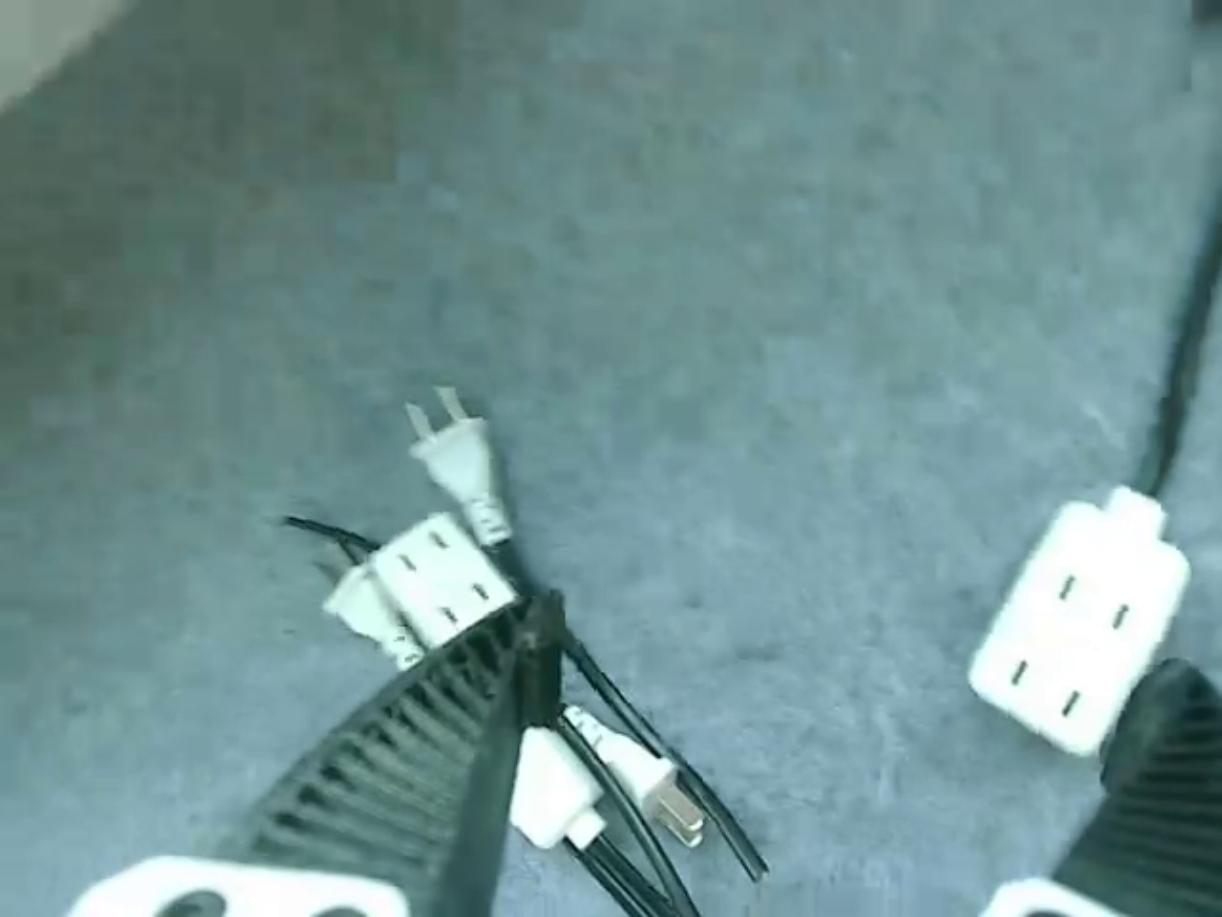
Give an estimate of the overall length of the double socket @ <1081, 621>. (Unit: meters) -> 0.065
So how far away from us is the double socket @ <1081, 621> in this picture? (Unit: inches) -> 8.5
